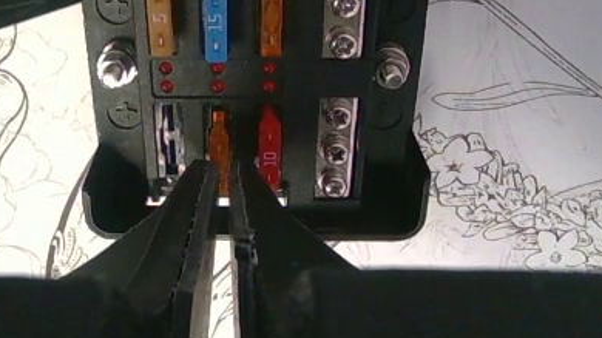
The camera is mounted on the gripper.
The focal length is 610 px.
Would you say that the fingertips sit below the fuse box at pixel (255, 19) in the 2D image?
Yes.

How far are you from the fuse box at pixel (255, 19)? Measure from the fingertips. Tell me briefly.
0.039 m from the fingertips.

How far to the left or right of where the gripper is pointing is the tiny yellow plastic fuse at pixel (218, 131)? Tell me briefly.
Just about 0.002 m to the right.

